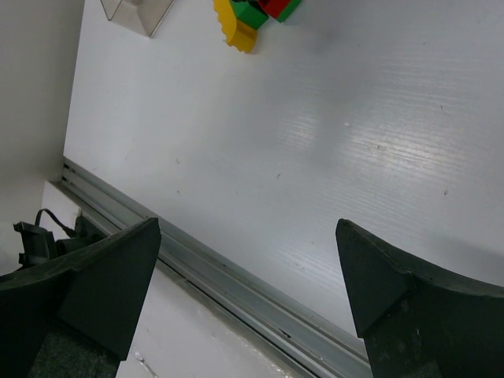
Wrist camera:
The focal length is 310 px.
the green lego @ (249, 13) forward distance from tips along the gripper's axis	250 millimeters.
